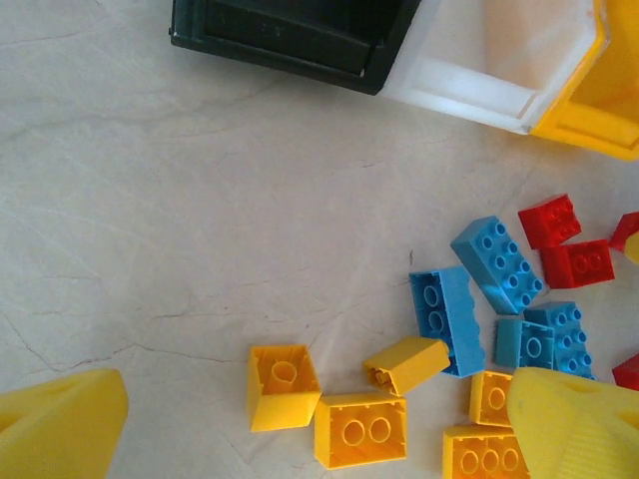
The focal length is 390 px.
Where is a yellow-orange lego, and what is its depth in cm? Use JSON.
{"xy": [283, 391], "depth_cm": 19.7}
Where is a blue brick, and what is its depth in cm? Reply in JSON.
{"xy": [444, 304], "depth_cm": 24.1}
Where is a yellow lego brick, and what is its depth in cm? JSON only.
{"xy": [360, 428], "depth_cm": 20.9}
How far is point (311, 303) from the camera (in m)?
0.23
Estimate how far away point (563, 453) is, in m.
0.07
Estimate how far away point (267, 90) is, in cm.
24.0
